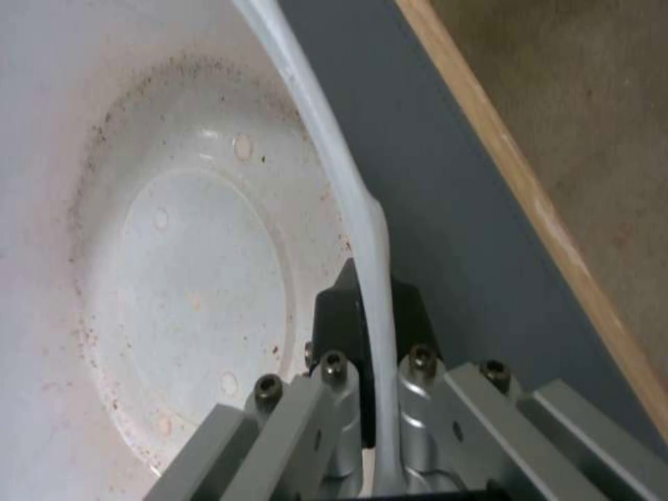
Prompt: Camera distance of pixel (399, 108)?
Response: 18.2 centimetres

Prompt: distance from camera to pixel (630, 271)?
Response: 75.4 centimetres

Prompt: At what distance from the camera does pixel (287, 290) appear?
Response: 18.6 centimetres

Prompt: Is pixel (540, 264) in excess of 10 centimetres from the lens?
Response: yes

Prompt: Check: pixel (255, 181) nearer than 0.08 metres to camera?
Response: no

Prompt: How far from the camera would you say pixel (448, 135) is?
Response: 17.5 centimetres

